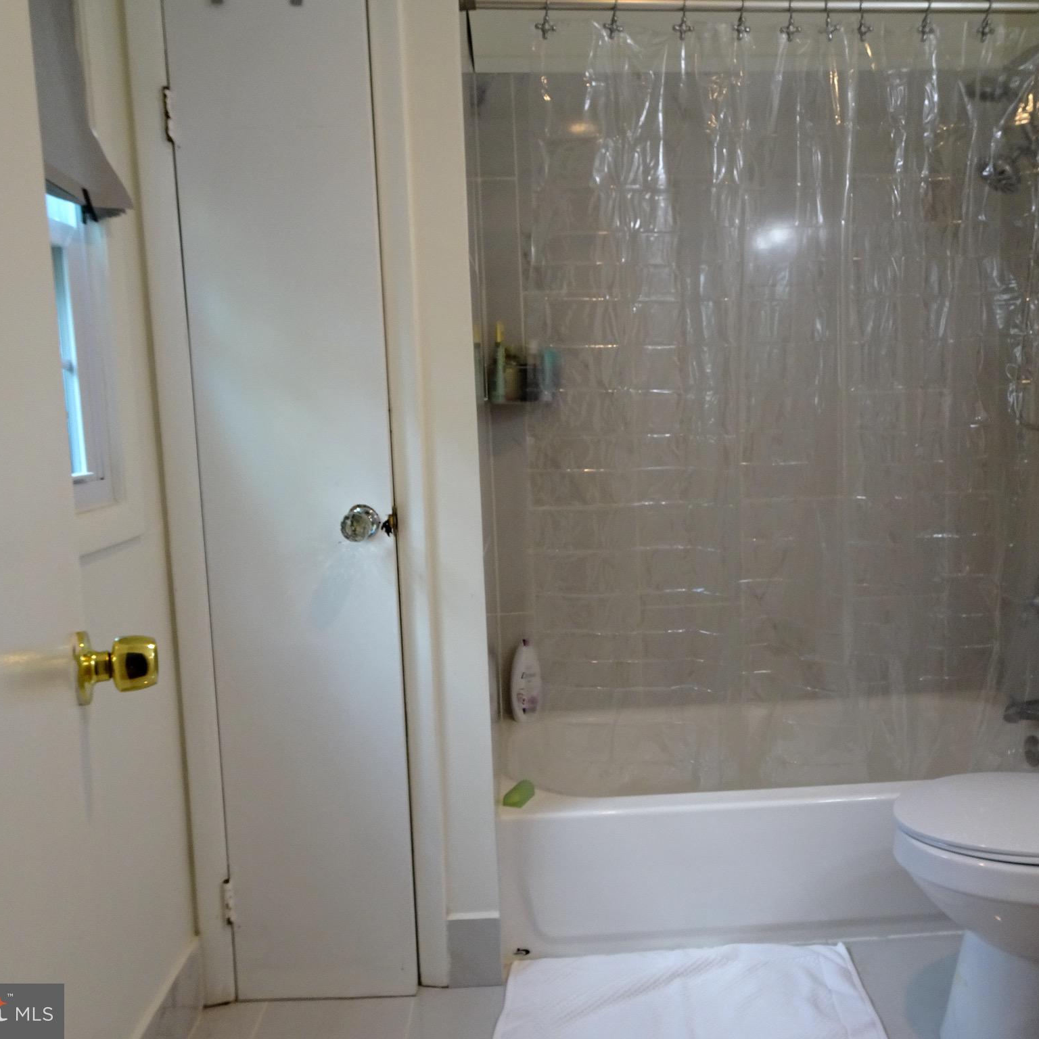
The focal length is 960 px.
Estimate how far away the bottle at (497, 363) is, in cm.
261.2
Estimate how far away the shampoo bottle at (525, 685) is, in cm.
277.0
